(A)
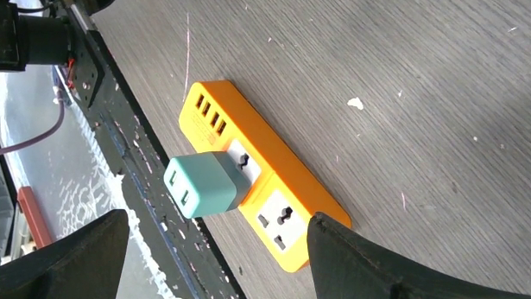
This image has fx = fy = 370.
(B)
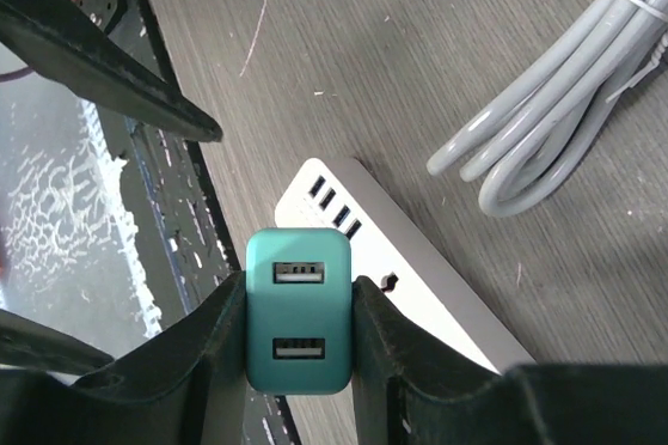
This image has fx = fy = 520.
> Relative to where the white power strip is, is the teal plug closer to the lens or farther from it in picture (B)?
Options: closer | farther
closer
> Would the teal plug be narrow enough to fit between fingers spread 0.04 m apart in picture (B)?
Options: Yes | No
Yes
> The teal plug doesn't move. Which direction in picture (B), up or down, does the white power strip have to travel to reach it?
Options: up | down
down
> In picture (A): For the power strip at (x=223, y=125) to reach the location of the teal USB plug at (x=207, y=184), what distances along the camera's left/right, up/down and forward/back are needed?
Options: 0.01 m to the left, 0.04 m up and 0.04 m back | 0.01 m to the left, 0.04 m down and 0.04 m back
0.01 m to the left, 0.04 m down and 0.04 m back
